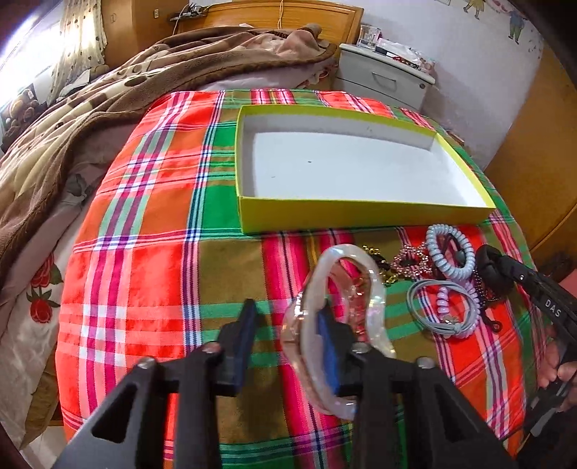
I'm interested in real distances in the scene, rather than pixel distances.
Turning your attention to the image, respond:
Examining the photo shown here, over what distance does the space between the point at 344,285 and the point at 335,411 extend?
0.07 m

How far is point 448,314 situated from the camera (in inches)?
4.90

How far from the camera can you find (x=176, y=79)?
348mm

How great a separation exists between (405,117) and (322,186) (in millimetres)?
310

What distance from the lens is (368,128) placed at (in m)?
0.24

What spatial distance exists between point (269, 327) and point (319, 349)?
0.03m

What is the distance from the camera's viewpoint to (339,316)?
130 millimetres

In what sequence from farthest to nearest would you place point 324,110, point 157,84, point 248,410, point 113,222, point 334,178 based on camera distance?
point 157,84
point 324,110
point 334,178
point 113,222
point 248,410

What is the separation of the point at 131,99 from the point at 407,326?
56.9cm

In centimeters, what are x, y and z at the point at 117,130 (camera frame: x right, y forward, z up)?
(-31.3, 28.1, 22.0)

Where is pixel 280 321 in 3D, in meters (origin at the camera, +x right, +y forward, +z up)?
(-0.003, 0.125, -0.043)

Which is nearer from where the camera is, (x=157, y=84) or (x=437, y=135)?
(x=437, y=135)

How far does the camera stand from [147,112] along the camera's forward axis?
265mm

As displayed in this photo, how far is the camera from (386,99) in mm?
692

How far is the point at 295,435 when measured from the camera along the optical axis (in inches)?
3.49

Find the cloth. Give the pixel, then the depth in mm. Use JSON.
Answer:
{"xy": [152, 224], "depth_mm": 147}

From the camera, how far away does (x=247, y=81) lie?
1.439 feet

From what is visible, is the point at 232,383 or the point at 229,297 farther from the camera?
the point at 229,297
